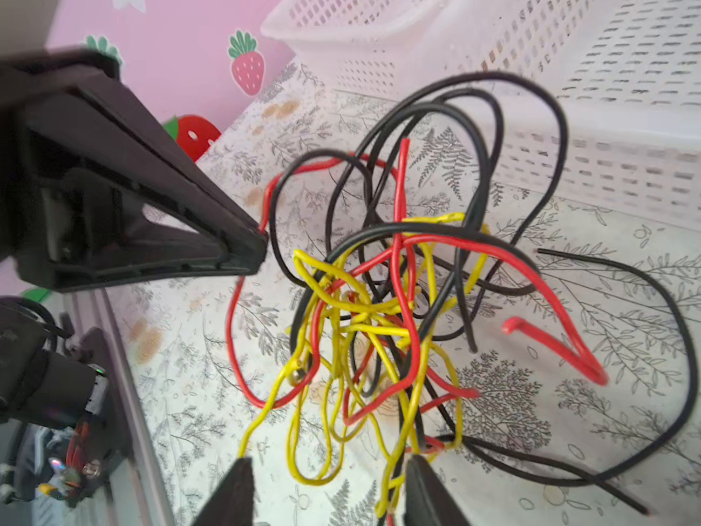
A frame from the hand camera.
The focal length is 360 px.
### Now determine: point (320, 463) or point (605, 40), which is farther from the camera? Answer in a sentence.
Between point (320, 463) and point (605, 40), the one lying at greater depth is point (605, 40).

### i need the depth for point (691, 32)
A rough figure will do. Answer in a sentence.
Measured from the camera, point (691, 32) is 283mm away.

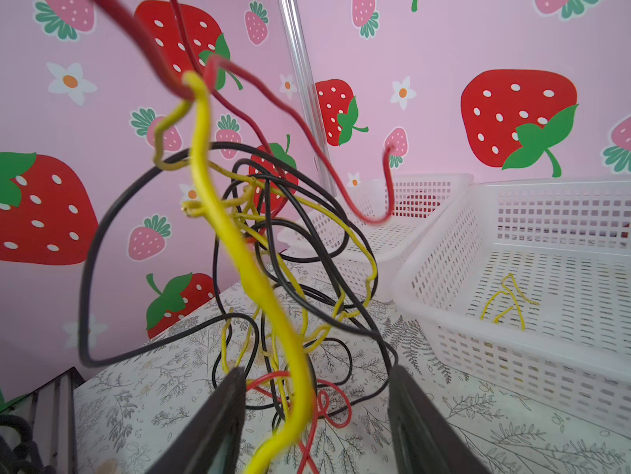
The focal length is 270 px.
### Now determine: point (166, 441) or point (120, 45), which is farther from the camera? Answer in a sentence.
Between point (166, 441) and point (120, 45), the one lying at greater depth is point (120, 45).

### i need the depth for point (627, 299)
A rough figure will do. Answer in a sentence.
Measured from the camera, point (627, 299) is 312mm away.

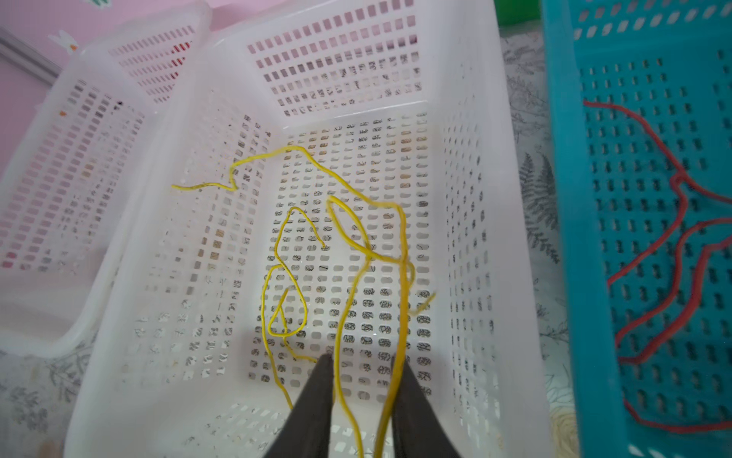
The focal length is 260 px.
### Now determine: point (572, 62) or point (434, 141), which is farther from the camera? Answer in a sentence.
Between point (572, 62) and point (434, 141), the one lying at greater depth is point (434, 141).

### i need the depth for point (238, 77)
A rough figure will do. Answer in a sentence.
Measured from the camera, point (238, 77) is 271mm away.

